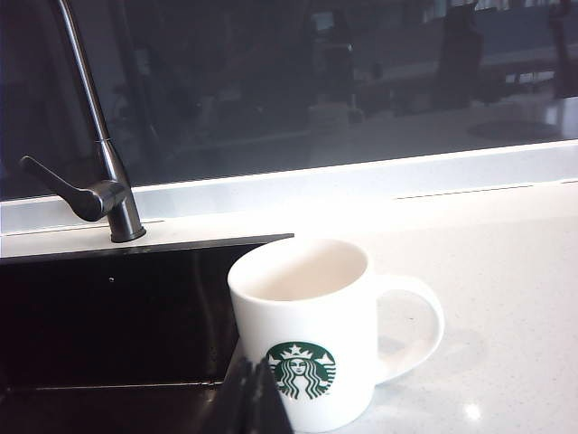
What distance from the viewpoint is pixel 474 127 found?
23.45 inches

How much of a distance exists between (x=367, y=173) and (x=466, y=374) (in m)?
0.371

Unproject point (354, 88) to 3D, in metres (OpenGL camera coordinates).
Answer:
(0.086, 0.183, -0.590)

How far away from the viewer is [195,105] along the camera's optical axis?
2.007ft

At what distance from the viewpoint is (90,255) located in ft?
1.714

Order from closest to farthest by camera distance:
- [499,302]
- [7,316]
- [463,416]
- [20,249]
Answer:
[463,416] < [499,302] < [7,316] < [20,249]

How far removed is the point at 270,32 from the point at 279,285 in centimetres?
42.4

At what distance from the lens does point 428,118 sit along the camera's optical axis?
596 mm

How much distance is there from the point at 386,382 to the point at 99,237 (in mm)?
493

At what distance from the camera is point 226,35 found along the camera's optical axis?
1.890ft

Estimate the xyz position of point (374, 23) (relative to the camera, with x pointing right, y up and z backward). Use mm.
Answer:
(109, 260, -559)

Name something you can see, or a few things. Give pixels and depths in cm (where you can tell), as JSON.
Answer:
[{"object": "mug", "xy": [312, 329], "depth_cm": 20.8}, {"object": "sink", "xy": [109, 316]}]

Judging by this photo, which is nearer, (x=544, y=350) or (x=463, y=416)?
(x=463, y=416)

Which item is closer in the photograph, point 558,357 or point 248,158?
point 558,357

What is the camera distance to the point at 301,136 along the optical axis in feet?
2.029

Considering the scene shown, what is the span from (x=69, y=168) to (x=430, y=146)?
1.828 feet

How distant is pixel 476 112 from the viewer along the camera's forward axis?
588mm

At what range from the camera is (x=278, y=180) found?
2.024ft
